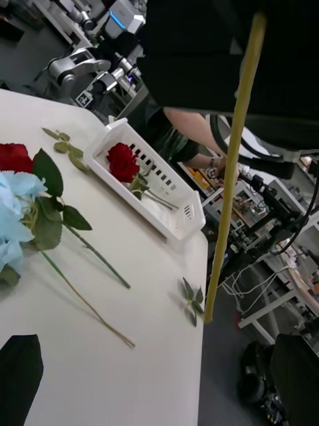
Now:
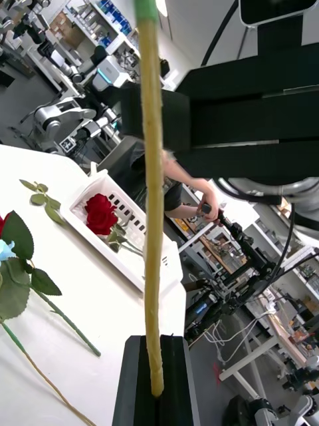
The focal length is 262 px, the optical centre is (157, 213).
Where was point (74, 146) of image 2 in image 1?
[91, 101]
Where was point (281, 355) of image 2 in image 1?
[299, 309]
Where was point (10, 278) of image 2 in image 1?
[44, 216]
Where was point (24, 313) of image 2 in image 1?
[59, 246]
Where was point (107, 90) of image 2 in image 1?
[121, 36]
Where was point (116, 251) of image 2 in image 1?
[139, 198]
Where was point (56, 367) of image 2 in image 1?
[91, 292]
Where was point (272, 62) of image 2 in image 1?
out of view
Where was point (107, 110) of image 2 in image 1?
[123, 60]
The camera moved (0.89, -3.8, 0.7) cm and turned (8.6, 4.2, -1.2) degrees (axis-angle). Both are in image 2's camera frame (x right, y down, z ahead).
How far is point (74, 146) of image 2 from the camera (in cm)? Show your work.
In image 1: (91, 101)
Lens distortion: small
With the camera's turn undone = (91, 101) rotated by (-8.6, -4.2, 1.2) degrees = (76, 142)
Disparity in y = 142 - 146 = -4 px, too small to triangulate
Estimated depth: about 187.9 cm
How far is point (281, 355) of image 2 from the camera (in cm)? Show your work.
In image 1: (299, 309)
Lens distortion: small
With the camera's turn undone = (299, 309) rotated by (-8.6, -4.2, 1.2) degrees = (281, 355)
Disparity in x = 281 - 281 = 0 px, too small to triangulate
Estimated depth: about 453.0 cm
